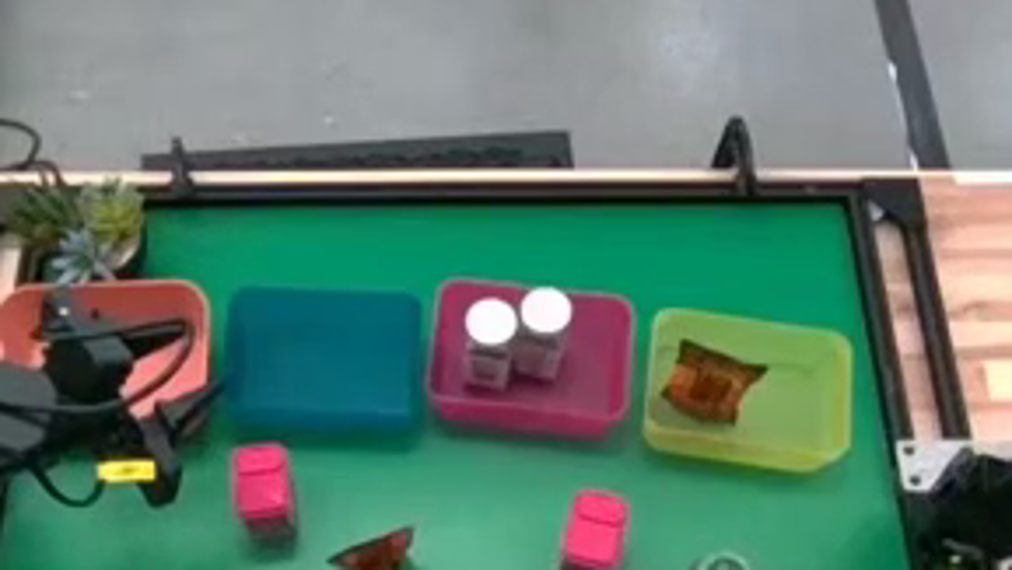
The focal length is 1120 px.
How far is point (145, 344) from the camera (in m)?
0.870
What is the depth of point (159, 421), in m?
0.812
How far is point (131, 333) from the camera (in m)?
0.849
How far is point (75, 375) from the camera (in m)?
0.768
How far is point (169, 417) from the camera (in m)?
0.807
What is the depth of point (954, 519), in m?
0.912
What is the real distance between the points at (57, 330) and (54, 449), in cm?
8.7
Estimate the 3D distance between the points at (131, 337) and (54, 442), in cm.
10.6
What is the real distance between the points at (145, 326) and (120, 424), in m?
0.085
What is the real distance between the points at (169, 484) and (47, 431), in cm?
9.2
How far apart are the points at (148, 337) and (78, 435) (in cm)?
10.3
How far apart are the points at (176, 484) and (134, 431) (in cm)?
5.6
